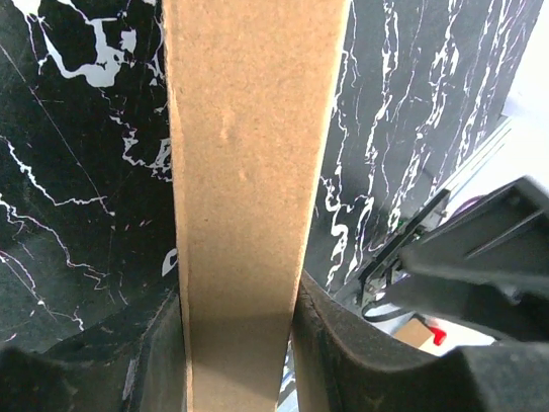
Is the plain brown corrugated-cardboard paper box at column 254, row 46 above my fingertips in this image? yes
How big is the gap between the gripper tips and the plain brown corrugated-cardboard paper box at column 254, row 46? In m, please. 0.093
